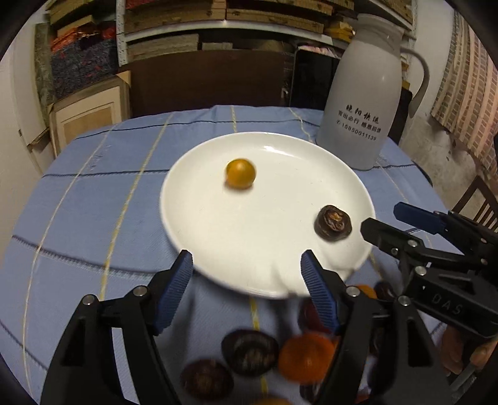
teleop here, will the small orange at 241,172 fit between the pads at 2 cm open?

no

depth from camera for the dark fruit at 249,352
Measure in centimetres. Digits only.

11

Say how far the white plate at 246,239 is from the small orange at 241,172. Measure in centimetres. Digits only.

8

